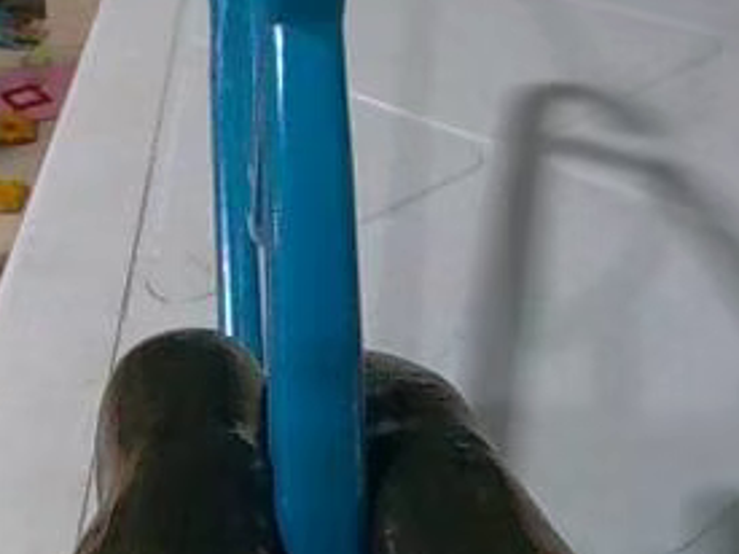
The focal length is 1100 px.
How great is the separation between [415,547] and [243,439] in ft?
0.049

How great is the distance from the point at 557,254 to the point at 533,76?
0.095 metres

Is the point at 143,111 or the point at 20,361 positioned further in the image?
the point at 143,111

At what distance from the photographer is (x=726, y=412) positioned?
0.698 feet

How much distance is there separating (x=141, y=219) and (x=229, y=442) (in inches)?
7.56

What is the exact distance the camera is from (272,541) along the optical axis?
0.221 ft

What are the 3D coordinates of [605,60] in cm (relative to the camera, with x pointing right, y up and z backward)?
(7.0, 6.5, -34.6)

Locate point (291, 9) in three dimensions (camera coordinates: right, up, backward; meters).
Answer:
(-0.006, 0.019, -0.080)

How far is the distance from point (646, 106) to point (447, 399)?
255mm

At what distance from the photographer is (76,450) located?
0.192 m

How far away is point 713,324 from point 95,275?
132 millimetres

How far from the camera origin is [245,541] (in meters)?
0.065

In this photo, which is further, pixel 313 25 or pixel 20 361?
pixel 20 361

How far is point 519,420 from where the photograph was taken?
0.678 ft

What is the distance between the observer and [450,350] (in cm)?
22.2

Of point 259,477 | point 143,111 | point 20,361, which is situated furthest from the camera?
point 143,111

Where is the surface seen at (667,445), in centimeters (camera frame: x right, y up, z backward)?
(5.3, -3.1, -20.4)

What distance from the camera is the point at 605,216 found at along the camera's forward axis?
270 mm

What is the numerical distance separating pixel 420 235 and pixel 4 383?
103 millimetres

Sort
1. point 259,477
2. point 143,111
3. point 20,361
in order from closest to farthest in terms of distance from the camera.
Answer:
point 259,477 < point 20,361 < point 143,111

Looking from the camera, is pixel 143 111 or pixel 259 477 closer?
pixel 259 477

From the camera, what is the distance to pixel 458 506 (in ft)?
0.227

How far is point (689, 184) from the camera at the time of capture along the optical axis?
28.5cm
